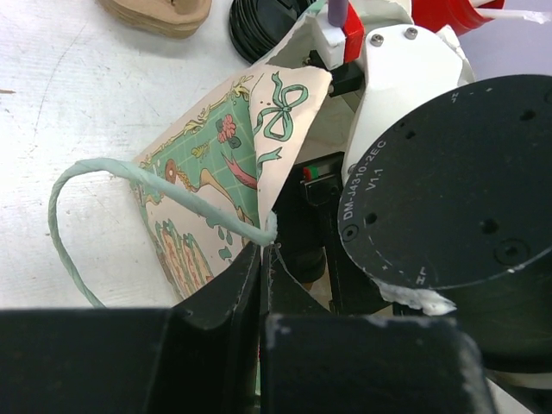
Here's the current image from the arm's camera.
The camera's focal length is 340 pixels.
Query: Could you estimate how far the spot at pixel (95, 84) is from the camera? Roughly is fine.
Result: 33cm
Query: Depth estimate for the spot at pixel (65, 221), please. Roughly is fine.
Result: 32cm
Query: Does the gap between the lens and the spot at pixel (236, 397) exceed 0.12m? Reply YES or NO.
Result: NO
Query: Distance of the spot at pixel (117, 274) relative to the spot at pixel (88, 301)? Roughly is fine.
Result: 4cm
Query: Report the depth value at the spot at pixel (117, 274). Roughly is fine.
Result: 34cm
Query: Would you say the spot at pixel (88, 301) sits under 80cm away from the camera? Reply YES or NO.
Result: YES
